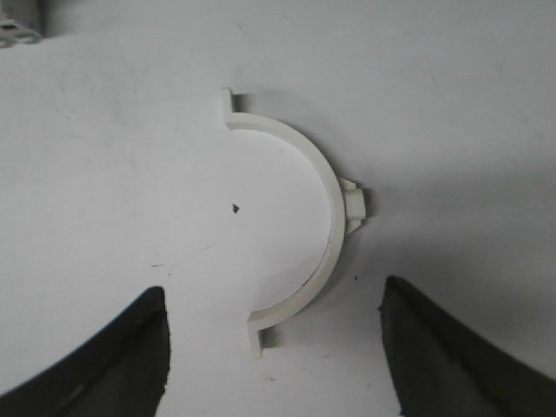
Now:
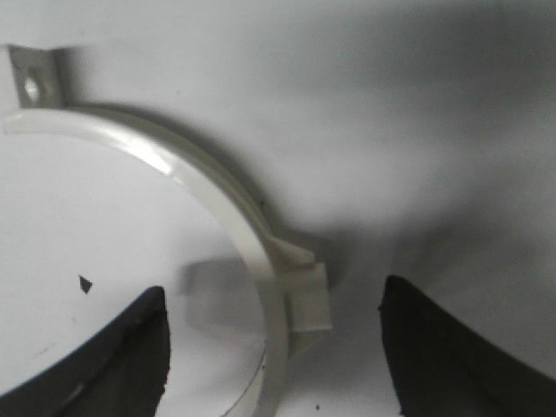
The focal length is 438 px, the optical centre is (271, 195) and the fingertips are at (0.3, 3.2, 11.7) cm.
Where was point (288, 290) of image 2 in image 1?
[345, 199]
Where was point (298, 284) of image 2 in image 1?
[349, 197]
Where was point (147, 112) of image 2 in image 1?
[280, 119]
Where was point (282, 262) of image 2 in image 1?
[342, 188]
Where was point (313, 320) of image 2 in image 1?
[357, 213]
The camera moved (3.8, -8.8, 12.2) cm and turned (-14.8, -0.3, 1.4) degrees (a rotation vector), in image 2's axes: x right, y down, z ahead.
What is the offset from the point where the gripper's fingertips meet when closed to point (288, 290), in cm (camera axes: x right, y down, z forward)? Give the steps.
In image 1: (345, 199)
Lens distortion: small
With the camera's turn undone = (345, 199) rotated by (14.8, 0.3, -1.4) degrees = (348, 82)
Parallax in y = 82 − 290 = -208 px
Pixels from centre = 82 − 195 = -113 px
Depth = (focal length × move down − pixels from centre × move ahead) ÷ parallax = (438 × (-8.8) − (-113) × 12.2) ÷ (-208) = (-3854.4 − (-1378.6)) ÷ (-208) = -2475.8 ÷ (-208) = 11.9 cm
Right of the camera = (x − centre x) × depth ÷ focal length = (288 − 271) × 11.9 ÷ 438 = 0.5 cm
Down from the camera = (y − centre y) × depth ÷ focal length = (290 − 195) × 11.9 ÷ 438 = 2.6 cm
Offset = (right, down, depth) − fingertips = (0.5, 2.6, 11.9) − (0.3, 3.2, 11.7) = (0.2, -0.6, 0.2) cm
Is that point where the fingertips would close? yes
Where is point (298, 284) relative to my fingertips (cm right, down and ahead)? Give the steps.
In image 1: (349, 197)
Lens distortion: small
With the camera's turn undone = (349, 197) rotated by (14.8, 0.3, -1.4) degrees = (353, 79)
Parallax in y = 79 − 284 = -205 px
Pixels from centre = 79 − 195 = -116 px
Depth = (focal length × move down − pixels from centre × move ahead) ÷ parallax = (438 × (-8.8) − (-116) × 12.2) ÷ (-205) = (-3854.4 − (-1415.2)) ÷ (-205) = -2439.2 ÷ (-205) = 11.9 cm
Right of the camera = (x − centre x) × depth ÷ focal length = (298 − 271) × 11.9 ÷ 438 = 0.7 cm
Down from the camera = (y − centre y) × depth ÷ focal length = (284 − 195) × 11.9 ÷ 438 = 2.4 cm
Offset = (right, down, depth) − fingertips = (0.7, 2.4, 11.9) − (0.3, 3.2, 11.7) = (0.4, -0.8, 0.2) cm
Is that point where the fingertips would close? maybe
